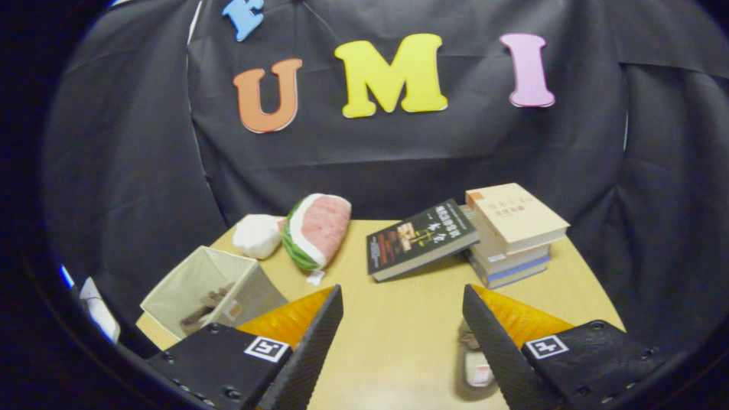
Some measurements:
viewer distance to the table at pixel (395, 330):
0.41 metres
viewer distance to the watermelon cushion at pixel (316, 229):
0.61 metres
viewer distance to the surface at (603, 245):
0.65 metres
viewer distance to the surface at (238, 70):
0.80 metres
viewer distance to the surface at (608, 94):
0.47 metres
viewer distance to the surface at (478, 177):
0.78 metres
